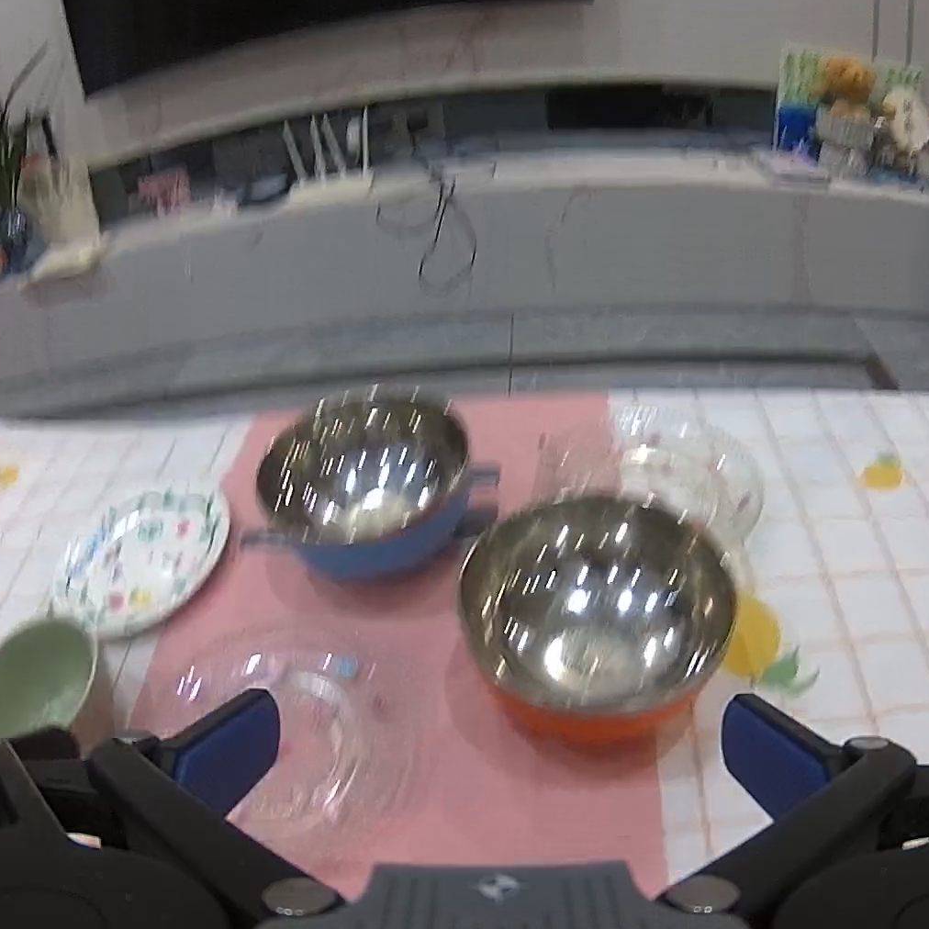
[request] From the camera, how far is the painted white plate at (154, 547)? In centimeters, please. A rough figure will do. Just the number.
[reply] 45
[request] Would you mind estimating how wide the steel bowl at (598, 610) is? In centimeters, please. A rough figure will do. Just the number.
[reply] 12
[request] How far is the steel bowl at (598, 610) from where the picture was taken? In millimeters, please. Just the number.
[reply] 333
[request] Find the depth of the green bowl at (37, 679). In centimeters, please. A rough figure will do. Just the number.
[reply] 34
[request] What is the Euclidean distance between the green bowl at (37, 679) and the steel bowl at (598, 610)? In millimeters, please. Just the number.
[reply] 333
